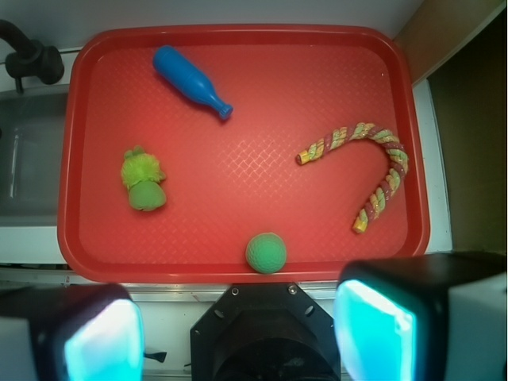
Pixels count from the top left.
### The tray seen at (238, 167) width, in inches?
15.6

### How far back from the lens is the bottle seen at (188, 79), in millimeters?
281

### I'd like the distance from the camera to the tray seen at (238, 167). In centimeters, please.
29.0

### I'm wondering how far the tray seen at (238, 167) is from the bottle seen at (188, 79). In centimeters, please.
10.9

